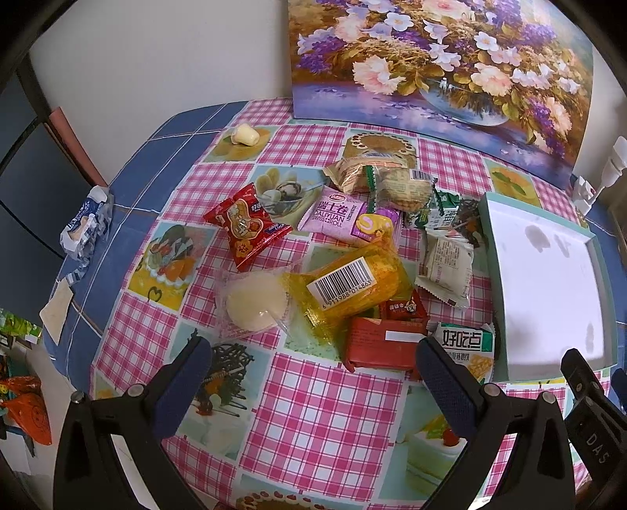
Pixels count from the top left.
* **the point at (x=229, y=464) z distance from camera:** 16.3 cm
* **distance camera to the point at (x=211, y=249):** 27.9 cm
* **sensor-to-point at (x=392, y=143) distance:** 33.5 cm
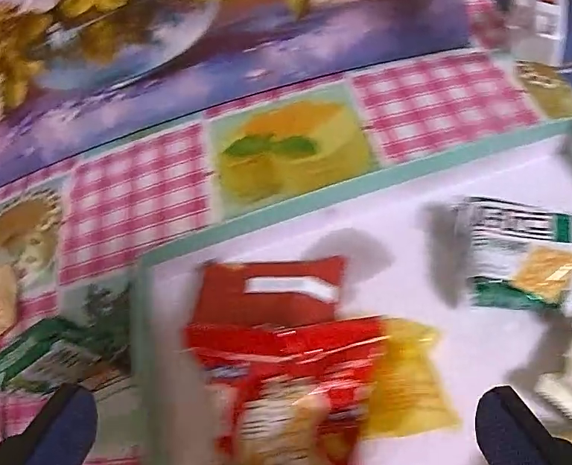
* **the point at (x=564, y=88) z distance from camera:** 30.1 cm
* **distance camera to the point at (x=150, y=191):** 33.2 cm
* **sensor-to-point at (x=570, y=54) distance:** 32.2 cm
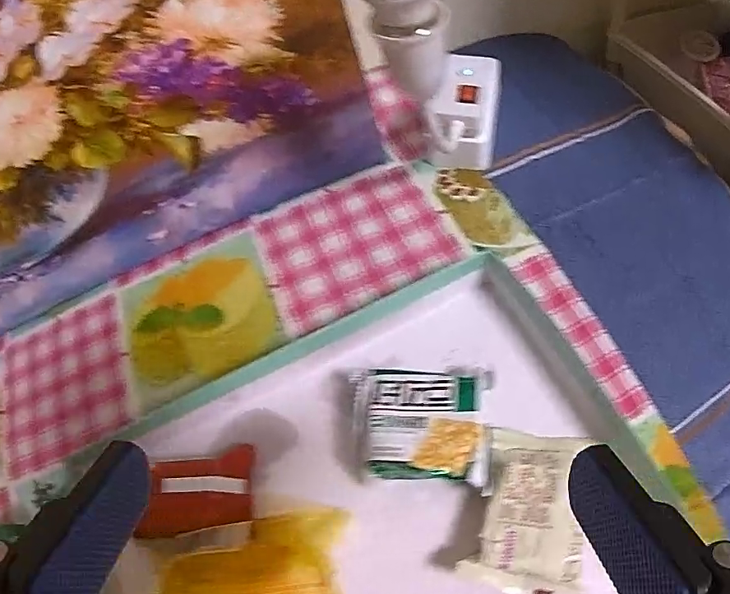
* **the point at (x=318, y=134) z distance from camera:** 35.2 cm
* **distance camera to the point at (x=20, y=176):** 29.2 cm
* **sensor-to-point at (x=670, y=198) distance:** 32.6 cm
